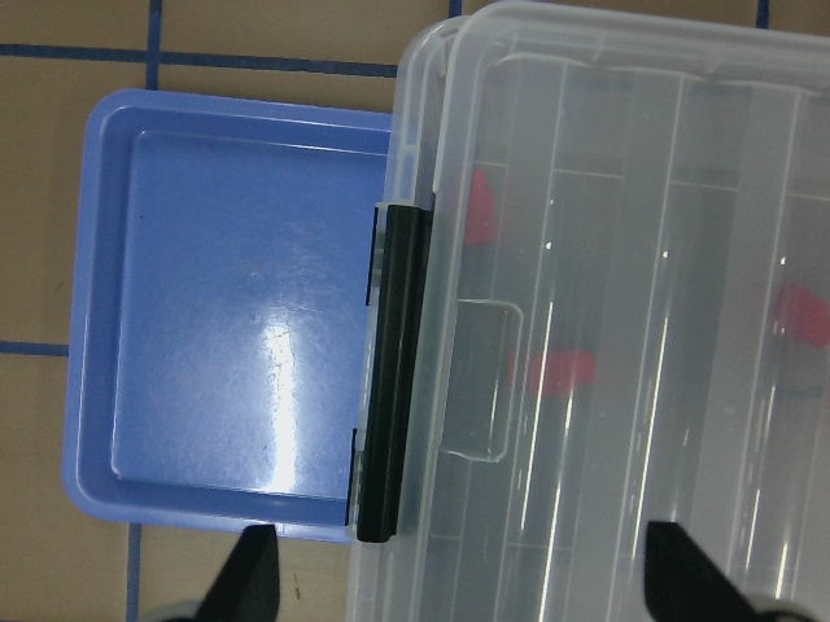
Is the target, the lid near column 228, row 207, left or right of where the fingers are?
Left for the lid near column 228, row 207.

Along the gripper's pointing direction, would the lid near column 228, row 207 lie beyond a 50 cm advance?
no

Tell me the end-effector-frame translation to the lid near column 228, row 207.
Move the gripper 16.4 cm to the left, 10.8 cm up and 33.2 cm forward.

